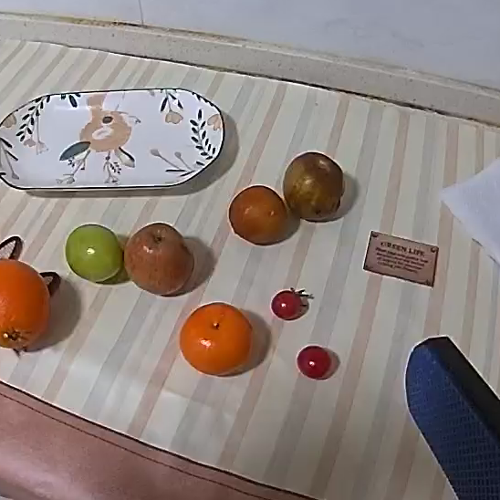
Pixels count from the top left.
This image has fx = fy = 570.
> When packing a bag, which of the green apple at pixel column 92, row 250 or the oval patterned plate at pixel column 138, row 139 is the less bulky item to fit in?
the green apple
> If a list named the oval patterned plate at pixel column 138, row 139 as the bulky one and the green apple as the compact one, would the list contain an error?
no
